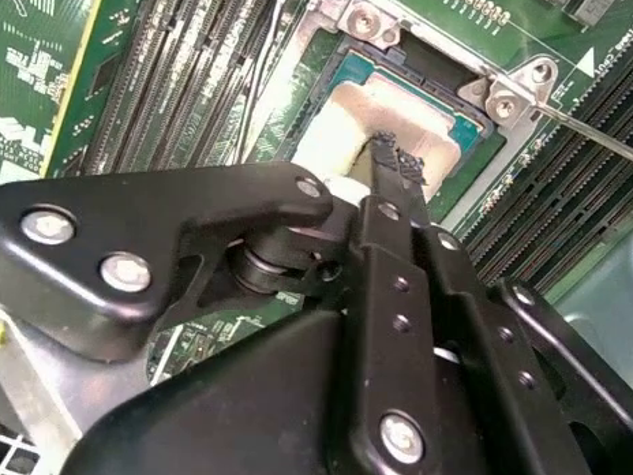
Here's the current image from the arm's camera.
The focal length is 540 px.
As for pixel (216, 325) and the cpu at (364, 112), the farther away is pixel (216, 325).
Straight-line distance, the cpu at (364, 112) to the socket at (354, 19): 2.5 centimetres.
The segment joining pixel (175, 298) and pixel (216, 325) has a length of 12.0 centimetres.
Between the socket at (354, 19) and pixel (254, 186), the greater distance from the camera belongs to the socket at (354, 19).
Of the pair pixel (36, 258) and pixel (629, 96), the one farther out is pixel (629, 96).
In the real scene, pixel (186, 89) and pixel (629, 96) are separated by 12.8 centimetres, point to point.
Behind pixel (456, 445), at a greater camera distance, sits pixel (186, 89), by 8.2 centimetres.
